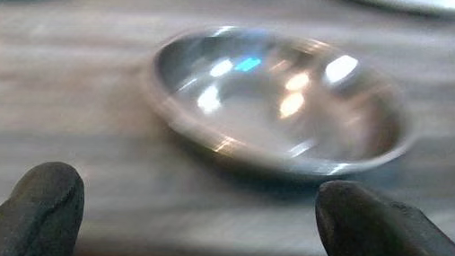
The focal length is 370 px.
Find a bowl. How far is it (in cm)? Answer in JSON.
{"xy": [275, 102], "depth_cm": 25.0}
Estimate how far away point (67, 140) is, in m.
0.20
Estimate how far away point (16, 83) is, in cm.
23.9
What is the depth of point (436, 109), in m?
0.28
